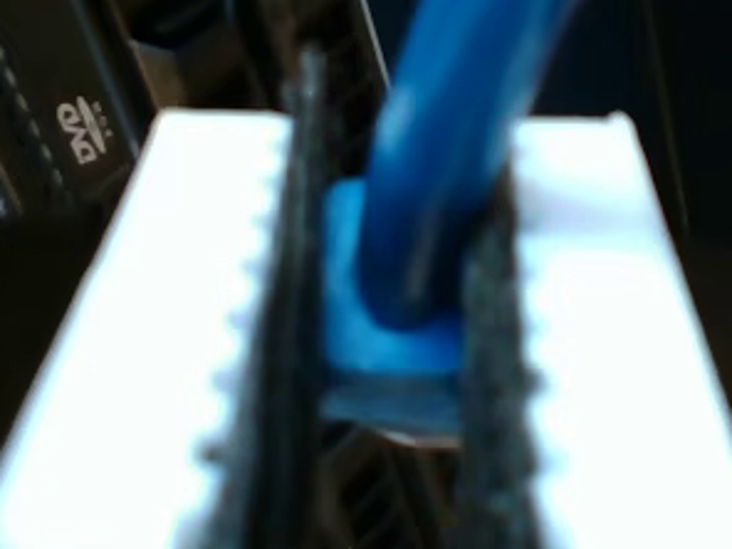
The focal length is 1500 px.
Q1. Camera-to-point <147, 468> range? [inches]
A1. 2.8 inches, roughly.

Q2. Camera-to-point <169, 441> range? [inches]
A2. 2.9 inches, roughly.

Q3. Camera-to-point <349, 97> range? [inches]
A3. 12.4 inches, roughly.

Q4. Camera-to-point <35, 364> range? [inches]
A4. 3.1 inches, roughly.

